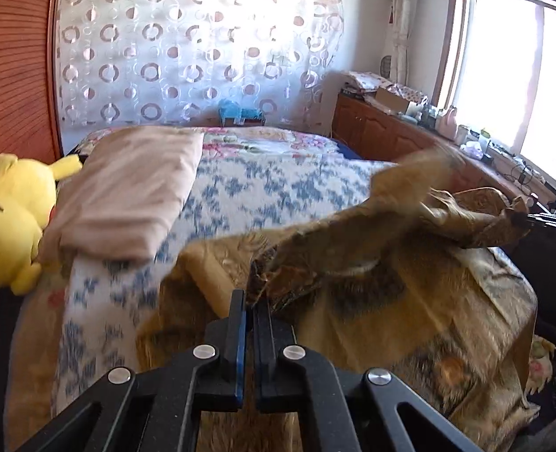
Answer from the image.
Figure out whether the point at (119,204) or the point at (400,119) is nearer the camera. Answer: It looks like the point at (119,204) is nearer.
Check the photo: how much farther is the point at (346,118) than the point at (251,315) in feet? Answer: That's about 6.6 feet.
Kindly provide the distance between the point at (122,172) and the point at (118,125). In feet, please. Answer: About 5.9 feet.
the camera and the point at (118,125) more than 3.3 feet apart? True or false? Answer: True
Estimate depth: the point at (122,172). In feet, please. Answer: I'd estimate 0.9 feet.
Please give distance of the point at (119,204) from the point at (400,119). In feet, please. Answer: 6.0 feet or so.
